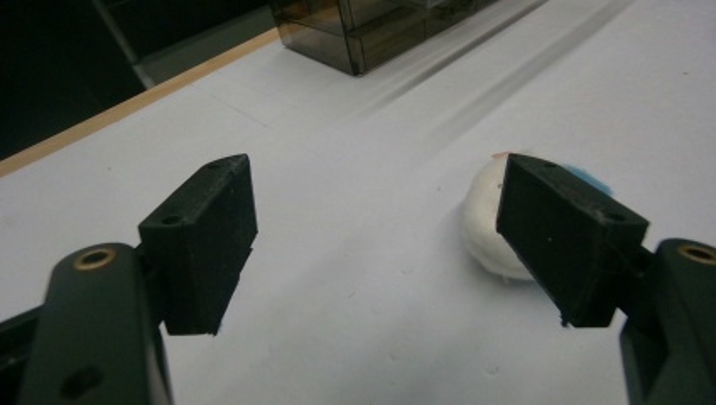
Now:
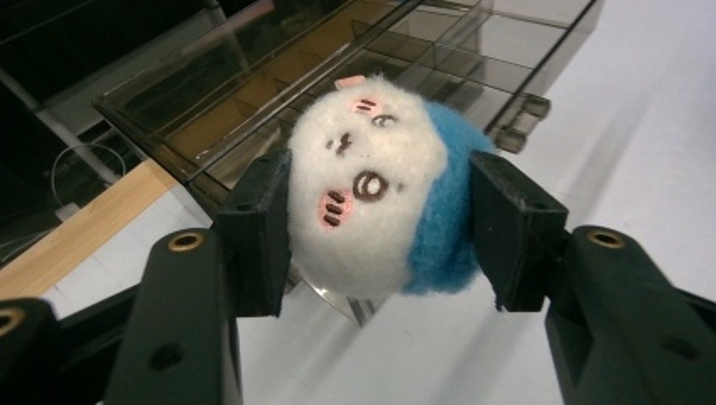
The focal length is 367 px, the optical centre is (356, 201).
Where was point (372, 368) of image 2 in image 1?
[420, 100]
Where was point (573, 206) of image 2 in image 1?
[580, 32]
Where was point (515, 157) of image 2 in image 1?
[541, 14]
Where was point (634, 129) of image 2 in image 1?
out of view
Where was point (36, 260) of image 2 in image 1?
[168, 86]
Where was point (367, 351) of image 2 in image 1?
[417, 94]
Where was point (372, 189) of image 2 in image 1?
out of view
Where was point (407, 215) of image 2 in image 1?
out of view
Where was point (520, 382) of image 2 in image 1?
[524, 99]
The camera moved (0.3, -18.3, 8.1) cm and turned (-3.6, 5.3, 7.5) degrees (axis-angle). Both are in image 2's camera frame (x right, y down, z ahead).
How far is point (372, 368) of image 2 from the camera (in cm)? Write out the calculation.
Match in image 1: (420, 100)
Lens distortion: small
Without the rotation = (420, 100) rotated by (3.6, -5.3, -7.5) degrees = (371, 71)
Disparity in y = 71 - 368 = -297 px
Pixels from centre = 71 - 201 = -130 px
Depth = (focal length · move down - pixels from centre · move ahead) / disparity = (367 · (-18.3) - (-130) · 8.1) / (-297) = (-6716.1 - (-1053)) / (-297) = -5663.1 / (-297) = 19.1 cm
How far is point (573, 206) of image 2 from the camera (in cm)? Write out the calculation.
Match in image 1: (580, 32)
Lens distortion: small
Without the rotation = (580, 32) rotated by (3.6, -5.3, -7.5) degrees = (518, -13)
Disparity in y = -13 - 206 = -219 px
Pixels from centre = -13 - 201 = -214 px
Depth = (focal length · move down - pixels from centre · move ahead) / disparity = (367 · (-18.3) - (-214) · 8.1) / (-219) = (-6716.1 - (-1733.4)) / (-219) = -4982.7 / (-219) = 22.8 cm
